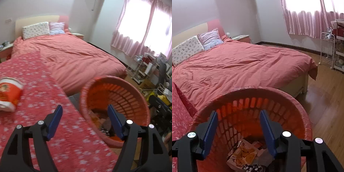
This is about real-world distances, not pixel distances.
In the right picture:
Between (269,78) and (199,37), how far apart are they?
1828 mm

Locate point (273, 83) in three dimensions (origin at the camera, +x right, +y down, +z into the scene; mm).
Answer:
(100, -15, 744)

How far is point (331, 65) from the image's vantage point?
62.74 inches

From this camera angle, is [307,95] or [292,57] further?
[307,95]

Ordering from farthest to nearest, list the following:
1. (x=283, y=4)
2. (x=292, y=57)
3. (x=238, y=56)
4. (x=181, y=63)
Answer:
(x=283, y=4) → (x=181, y=63) → (x=238, y=56) → (x=292, y=57)

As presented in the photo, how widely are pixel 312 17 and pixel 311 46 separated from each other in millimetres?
616

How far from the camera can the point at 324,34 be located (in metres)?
1.486

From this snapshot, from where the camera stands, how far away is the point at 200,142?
2.63 inches

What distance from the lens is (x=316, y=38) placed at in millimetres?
1757

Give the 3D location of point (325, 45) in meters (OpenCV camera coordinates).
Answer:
(1.285, -0.726, 1.740)

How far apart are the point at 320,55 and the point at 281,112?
1.836 m

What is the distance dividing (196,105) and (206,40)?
1.719 m

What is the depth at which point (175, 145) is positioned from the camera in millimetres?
58

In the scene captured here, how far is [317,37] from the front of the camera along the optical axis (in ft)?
5.670

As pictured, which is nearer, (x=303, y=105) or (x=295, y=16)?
(x=303, y=105)

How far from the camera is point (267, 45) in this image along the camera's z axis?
2880 millimetres

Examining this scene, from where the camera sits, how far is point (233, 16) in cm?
225.1

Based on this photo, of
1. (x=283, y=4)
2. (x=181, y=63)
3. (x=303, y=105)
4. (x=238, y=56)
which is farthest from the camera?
(x=283, y=4)

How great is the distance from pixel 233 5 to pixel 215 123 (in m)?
2.860

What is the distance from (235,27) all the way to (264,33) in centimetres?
81.6

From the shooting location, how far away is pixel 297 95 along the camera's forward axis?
1166mm

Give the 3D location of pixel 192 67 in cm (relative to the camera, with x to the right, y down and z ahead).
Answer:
(-88.5, -25.3, 132.8)

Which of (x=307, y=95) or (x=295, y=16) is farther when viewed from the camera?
(x=295, y=16)
